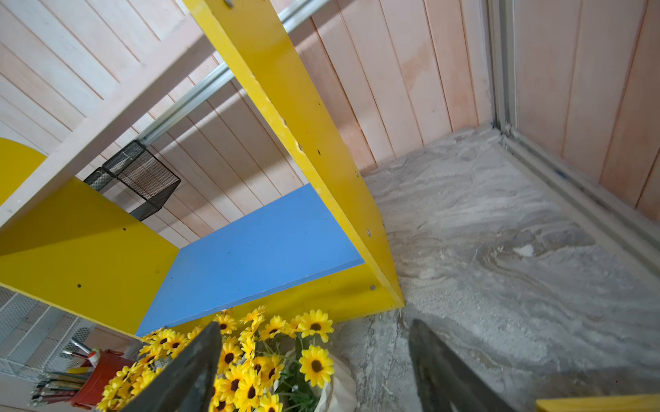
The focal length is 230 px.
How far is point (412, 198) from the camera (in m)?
0.49
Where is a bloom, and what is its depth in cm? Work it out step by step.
Location: (317, 368)
Edge pixels: (304, 373), (330, 359)
Size in pixels = √((330 − 304)² + (373 − 359)²) = 30 px
Real size ≈ 3.2 cm
Distance = focal length × real size ÷ size in pixels = 230 × 3.2 ÷ 30 = 24.5 cm
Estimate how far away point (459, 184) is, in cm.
45.4
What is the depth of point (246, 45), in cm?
17.1
